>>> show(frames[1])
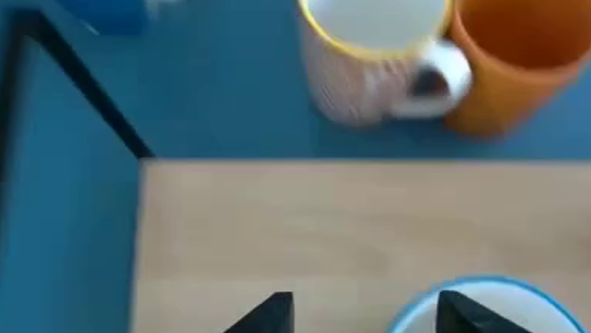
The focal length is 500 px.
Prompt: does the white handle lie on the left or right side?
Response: right

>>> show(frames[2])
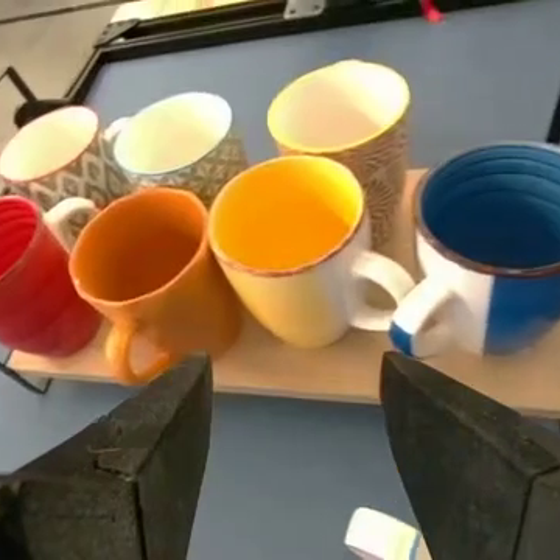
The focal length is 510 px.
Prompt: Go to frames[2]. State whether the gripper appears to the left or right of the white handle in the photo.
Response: left

